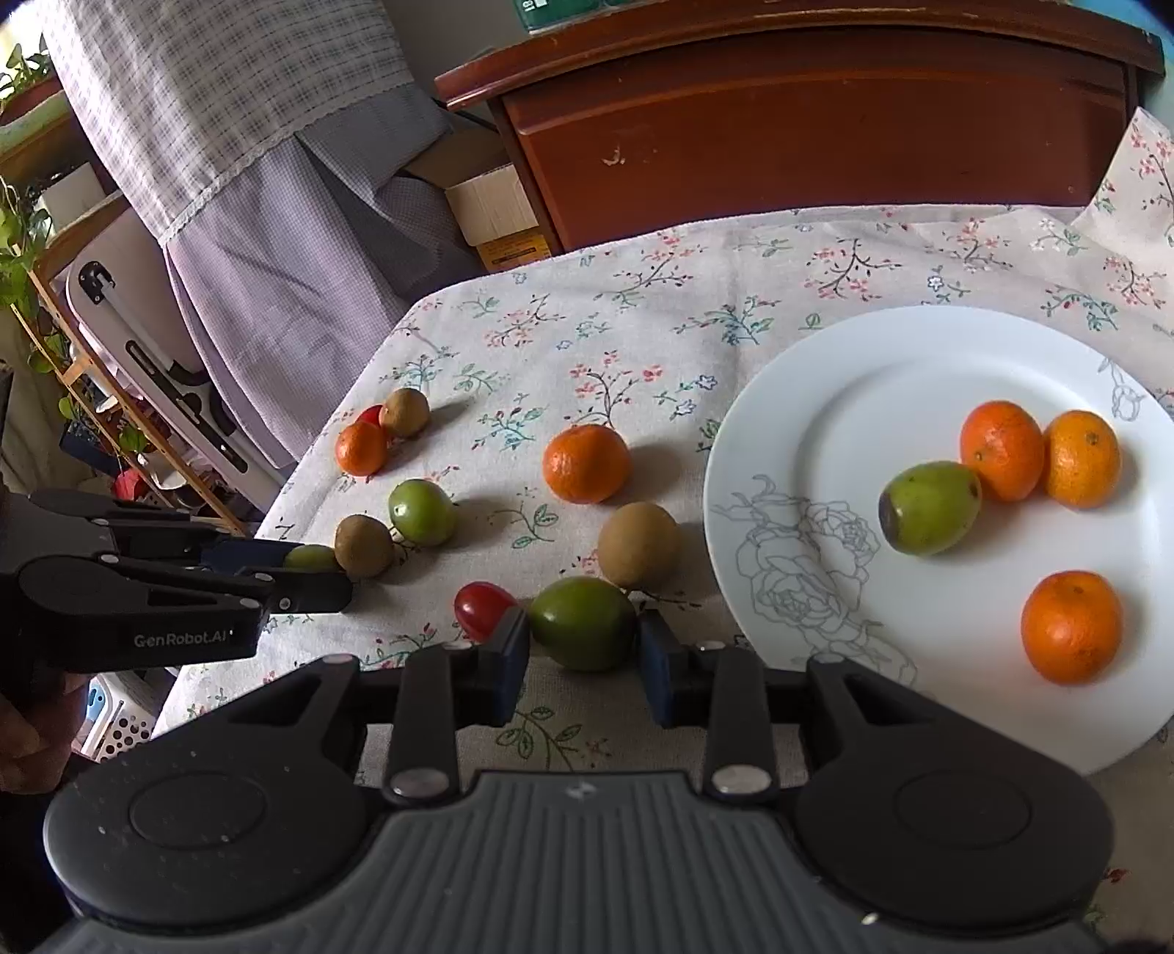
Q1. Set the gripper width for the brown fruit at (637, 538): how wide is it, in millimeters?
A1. ~27 millimeters

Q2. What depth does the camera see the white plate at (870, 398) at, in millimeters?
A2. ~194 millimeters

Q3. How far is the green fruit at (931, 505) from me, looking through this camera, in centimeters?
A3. ~13.2 centimeters

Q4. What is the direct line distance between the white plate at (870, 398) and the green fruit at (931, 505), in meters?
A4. ~0.076 meters

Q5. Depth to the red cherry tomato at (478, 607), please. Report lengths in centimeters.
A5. ~18.2 centimeters

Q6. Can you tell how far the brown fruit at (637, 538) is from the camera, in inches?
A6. ~6.7 inches

